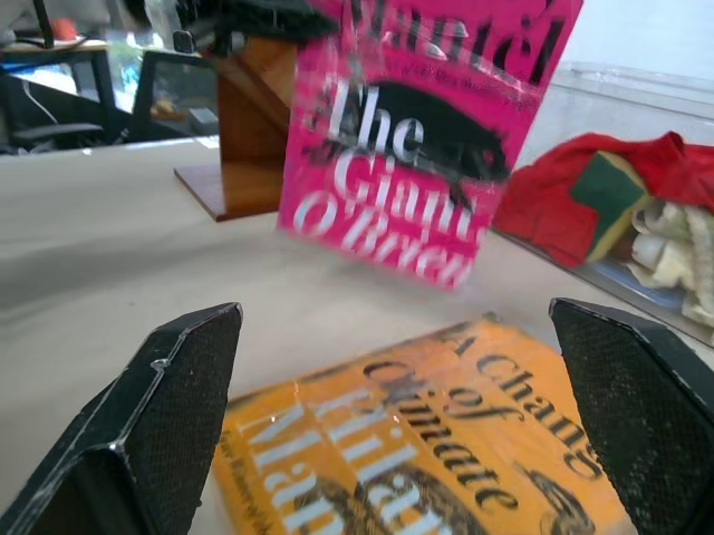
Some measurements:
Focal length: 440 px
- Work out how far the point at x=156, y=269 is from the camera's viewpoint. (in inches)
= 15.8
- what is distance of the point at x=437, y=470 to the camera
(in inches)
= 8.8
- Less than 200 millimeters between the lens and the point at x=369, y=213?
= No.
